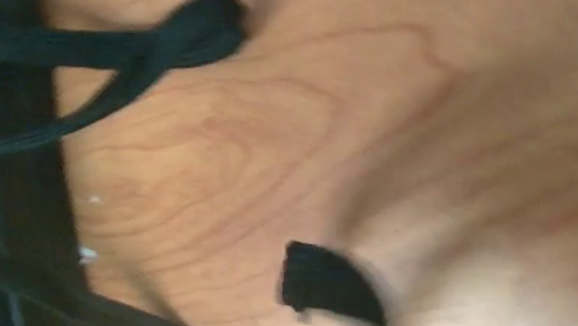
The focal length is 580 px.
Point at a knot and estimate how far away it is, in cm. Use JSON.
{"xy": [201, 33], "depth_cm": 13.4}
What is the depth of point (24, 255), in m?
0.170
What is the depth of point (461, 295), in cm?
13.4
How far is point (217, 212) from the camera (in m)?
0.163
